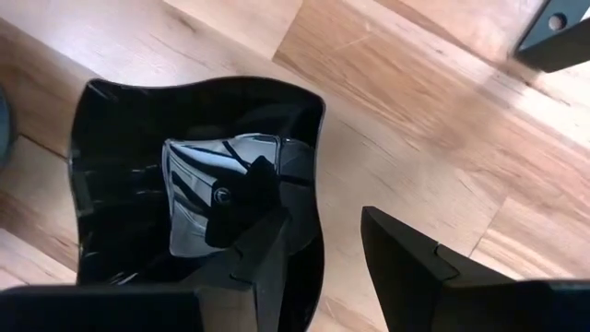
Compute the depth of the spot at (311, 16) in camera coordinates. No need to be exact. 13 centimetres
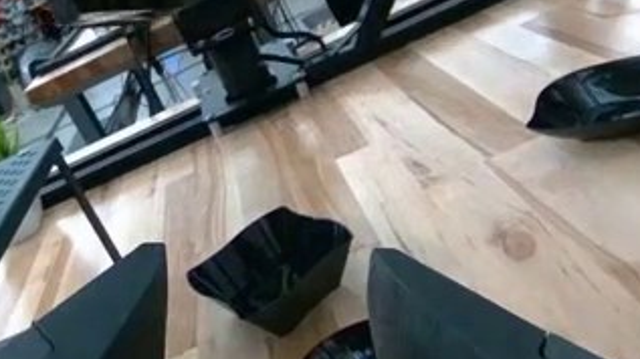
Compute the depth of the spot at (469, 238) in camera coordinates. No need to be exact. 40 centimetres
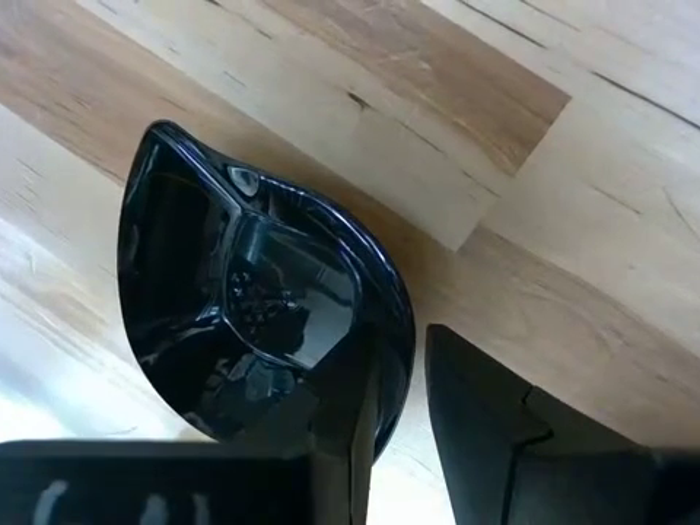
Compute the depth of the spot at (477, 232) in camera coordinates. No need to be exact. 12 centimetres
